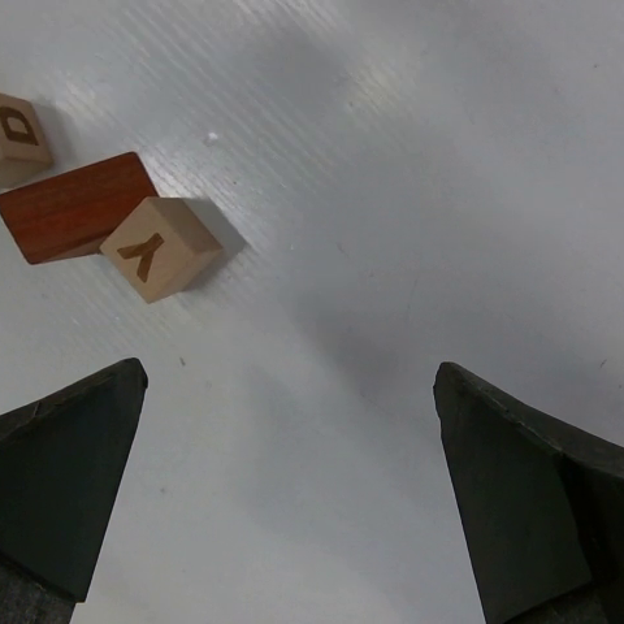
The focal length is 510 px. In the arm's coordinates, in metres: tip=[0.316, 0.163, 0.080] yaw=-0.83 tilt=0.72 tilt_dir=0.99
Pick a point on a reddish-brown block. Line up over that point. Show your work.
Reddish-brown block: pixel (59, 217)
Spot straight below the gripper: (329, 323)
Error right in the image ≈ -0.105 m
Error up in the image ≈ 0.044 m
Image right, in the arm's axes = (cos(yaw), sin(yaw)) = (cos(-0.83), sin(-0.83)) = (0.675, -0.738)
Image up, in the arm's axes = (-sin(yaw), cos(yaw)) = (0.738, 0.675)
Move = error right * image right + error up * image up = -0.105 * (0.675, -0.738) + 0.044 * (0.738, 0.675) = (-0.038, 0.107) m
New position = tip + move = (0.316, 0.163) + (-0.038, 0.107) = (0.278, 0.270) m
Distance to move = sqrt((-0.038)^2 + 0.107^2) = 0.114 m
Already lined up (within 0.02 m)? 0.114 >= 0.02, so no
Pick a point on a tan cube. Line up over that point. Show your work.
Tan cube: pixel (160, 247)
Spot straight below the gripper: (329, 323)
Error right in the image ≈ -0.061 m
Error up in the image ≈ 0.033 m
Image right, in the arm's axes = (cos(yaw), sin(yaw)) = (cos(-0.83), sin(-0.83)) = (0.675, -0.738)
Image up, in the arm's axes = (-sin(yaw), cos(yaw)) = (0.738, 0.675)
Move = error right * image right + error up * image up = -0.061 * (0.675, -0.738) + 0.033 * (0.738, 0.675) = (-0.017, 0.067) m
New position = tip + move = (0.316, 0.163) + (-0.017, 0.067) = (0.299, 0.230) m
Distance to move = sqrt((-0.017)^2 + 0.067^2) = 0.069 m
Already lined up (within 0.02 m)? 0.069 >= 0.02, so no
